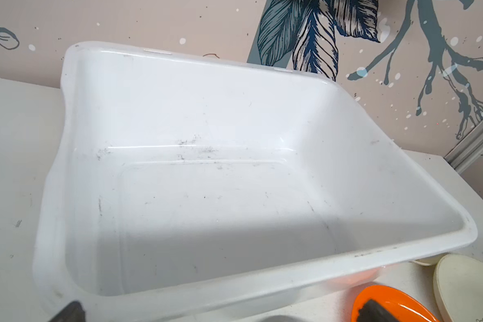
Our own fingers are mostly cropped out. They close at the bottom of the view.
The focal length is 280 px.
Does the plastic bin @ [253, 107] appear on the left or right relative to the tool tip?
Pretty sure it's right.
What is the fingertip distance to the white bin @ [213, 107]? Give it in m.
approx 0.368 metres
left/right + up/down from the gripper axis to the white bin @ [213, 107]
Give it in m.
The alignment correction needed for the white bin @ [213, 107] in the gripper's frame is 0.007 metres to the left and 0.045 metres down.
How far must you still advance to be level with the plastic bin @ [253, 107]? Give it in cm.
Roughly 38.7 centimetres.
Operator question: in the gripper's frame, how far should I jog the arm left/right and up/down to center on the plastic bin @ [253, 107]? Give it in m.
Move the gripper 0.061 metres to the right and 0.052 metres down.
